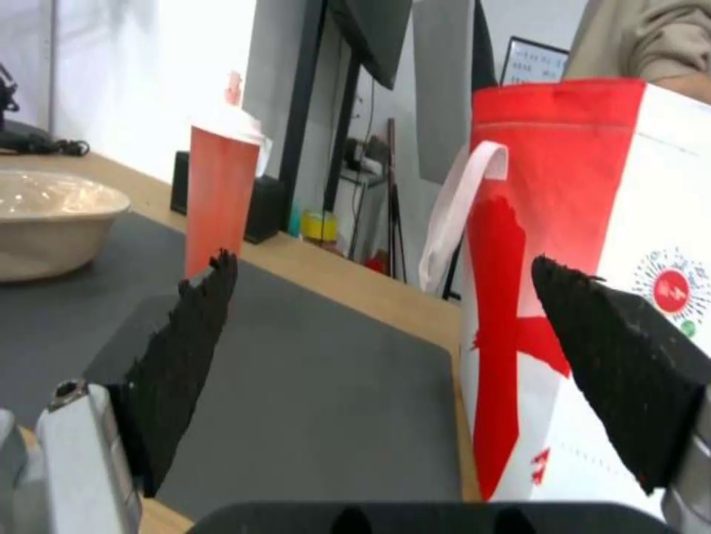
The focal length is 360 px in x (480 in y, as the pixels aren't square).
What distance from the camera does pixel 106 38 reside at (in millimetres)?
905

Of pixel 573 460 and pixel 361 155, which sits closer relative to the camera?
pixel 573 460

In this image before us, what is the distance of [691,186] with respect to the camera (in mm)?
205

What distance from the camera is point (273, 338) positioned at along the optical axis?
0.506 meters

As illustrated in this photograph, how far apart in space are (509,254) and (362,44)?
2.950 feet

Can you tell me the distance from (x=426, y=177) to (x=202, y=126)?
172.1 cm

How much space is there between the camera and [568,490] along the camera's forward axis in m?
0.245

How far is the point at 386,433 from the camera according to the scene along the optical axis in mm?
423

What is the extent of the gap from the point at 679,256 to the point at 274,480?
32.5 cm

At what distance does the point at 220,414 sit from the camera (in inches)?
14.38

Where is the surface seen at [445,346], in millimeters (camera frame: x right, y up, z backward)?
(164, -112, -668)

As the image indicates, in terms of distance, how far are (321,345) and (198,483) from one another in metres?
0.251

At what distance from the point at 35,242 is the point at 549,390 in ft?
1.632

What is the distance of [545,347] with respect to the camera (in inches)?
9.62

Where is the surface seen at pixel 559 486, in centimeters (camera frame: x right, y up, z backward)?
(14.0, -11.4, -24.7)

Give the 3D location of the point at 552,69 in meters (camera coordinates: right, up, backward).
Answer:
(1.203, 0.906, -2.195)

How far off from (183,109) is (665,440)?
1.003 meters

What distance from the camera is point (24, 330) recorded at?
0.374 metres

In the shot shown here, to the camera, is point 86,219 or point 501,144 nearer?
point 501,144

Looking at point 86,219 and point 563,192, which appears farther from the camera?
point 86,219

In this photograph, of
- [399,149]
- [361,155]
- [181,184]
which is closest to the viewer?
[181,184]

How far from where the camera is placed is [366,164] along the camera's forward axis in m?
2.232

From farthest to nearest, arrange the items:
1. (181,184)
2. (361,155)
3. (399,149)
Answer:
(399,149) > (361,155) > (181,184)
